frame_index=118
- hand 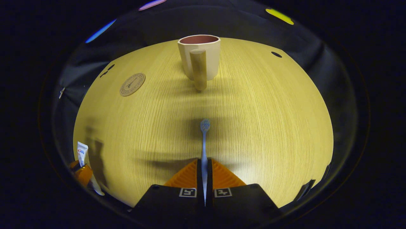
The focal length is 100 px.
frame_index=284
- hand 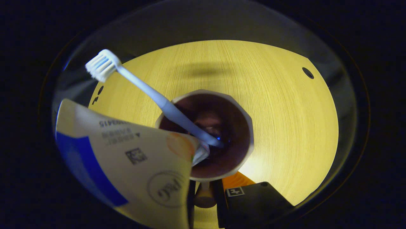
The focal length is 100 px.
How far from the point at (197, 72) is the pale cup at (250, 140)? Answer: ~19.8 cm
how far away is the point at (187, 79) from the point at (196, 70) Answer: Roughly 3.2 cm.
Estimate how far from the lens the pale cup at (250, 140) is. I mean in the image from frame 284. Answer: 6.8 cm or so.
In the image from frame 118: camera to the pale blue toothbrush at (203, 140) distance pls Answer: 15.8 cm.
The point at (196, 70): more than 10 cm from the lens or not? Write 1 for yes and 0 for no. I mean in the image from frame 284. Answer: 1
